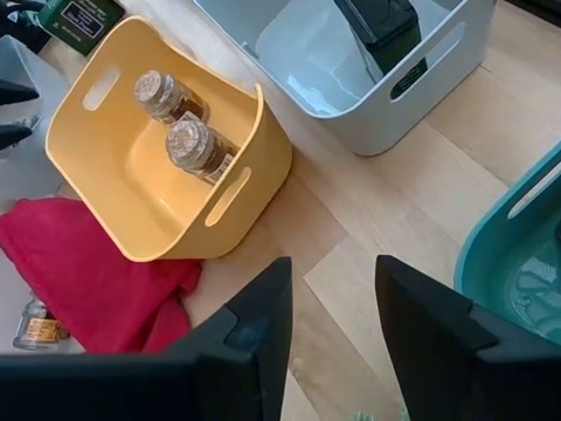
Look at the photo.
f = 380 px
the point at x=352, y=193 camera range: 279 millimeters
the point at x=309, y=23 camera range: 338 millimeters
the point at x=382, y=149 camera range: 271 millimeters
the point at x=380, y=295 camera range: 99 millimeters
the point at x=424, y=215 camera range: 250 millimeters
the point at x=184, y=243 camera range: 249 millimeters
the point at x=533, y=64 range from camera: 243 millimeters
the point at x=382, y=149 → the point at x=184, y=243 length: 153 millimeters
